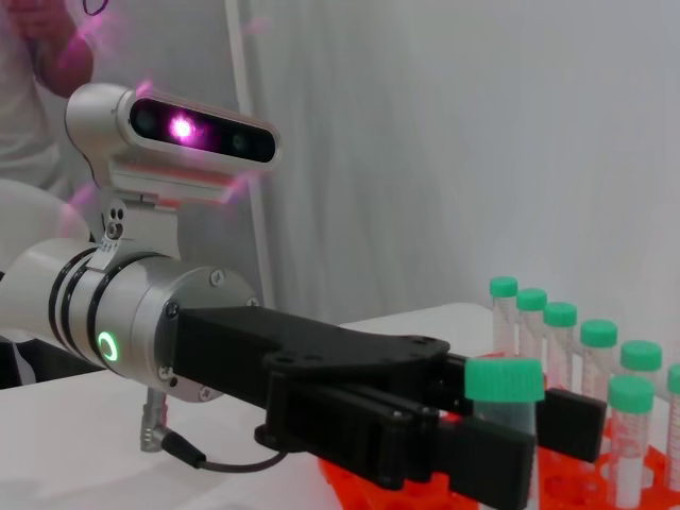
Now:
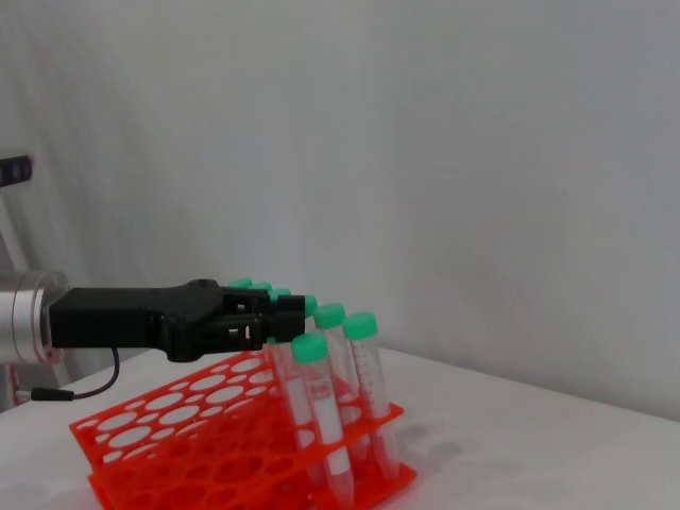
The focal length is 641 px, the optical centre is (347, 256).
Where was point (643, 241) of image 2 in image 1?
out of view
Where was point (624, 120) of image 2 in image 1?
out of view
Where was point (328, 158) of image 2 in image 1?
[638, 154]
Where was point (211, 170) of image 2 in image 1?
[479, 141]
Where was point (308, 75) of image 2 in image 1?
[640, 53]
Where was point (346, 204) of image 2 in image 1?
[647, 212]
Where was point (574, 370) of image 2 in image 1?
out of view
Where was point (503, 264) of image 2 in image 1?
out of view
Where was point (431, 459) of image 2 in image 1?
out of view
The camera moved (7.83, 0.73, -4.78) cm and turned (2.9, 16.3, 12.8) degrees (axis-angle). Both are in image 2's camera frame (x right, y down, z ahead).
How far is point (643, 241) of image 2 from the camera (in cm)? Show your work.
Match in image 1: out of view, so can't triangulate
Estimated depth ≈ 43.7 cm
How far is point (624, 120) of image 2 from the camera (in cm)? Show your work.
Match in image 1: out of view, so can't triangulate
Estimated depth ≈ 42.1 cm
